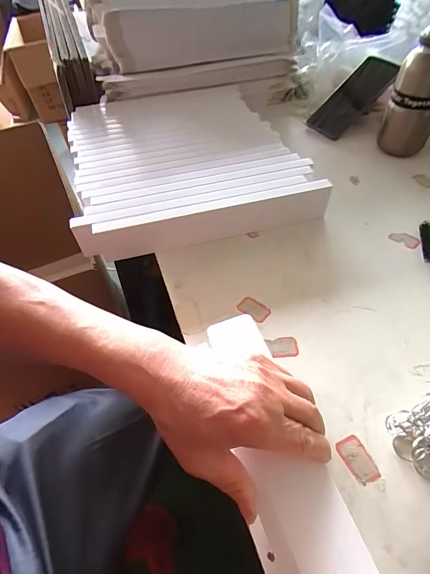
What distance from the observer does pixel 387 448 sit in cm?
27.6

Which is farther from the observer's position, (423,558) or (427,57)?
(427,57)

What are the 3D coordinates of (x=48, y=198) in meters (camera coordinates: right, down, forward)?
(-0.445, -0.234, 0.889)

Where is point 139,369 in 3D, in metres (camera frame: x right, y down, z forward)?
(-0.055, 0.061, 0.237)

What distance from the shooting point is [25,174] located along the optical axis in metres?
0.84

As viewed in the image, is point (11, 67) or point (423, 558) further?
point (11, 67)

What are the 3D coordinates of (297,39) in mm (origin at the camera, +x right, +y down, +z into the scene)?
(168, -499, 687)

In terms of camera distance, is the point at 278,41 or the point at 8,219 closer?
the point at 278,41

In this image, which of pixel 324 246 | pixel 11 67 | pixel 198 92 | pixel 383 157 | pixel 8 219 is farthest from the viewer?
pixel 11 67

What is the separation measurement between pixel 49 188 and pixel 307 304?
77.6cm

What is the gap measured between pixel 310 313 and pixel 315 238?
4.77 inches

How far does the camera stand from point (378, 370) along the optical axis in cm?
32.1

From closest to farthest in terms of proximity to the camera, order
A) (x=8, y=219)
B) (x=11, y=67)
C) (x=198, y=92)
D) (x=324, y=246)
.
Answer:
1. (x=324, y=246)
2. (x=198, y=92)
3. (x=8, y=219)
4. (x=11, y=67)

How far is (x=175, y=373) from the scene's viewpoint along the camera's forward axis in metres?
0.24

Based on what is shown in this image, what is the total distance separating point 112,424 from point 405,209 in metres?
0.49

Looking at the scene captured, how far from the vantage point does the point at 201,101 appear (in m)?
0.64

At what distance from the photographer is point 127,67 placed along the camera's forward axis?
62.9cm

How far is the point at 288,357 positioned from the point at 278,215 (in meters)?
0.19

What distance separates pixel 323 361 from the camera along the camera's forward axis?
0.33 meters

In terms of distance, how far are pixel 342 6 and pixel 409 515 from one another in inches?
39.83

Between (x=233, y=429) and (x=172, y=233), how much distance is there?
27.5 centimetres

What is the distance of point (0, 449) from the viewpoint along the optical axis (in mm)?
366

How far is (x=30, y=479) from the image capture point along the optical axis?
1.120 feet
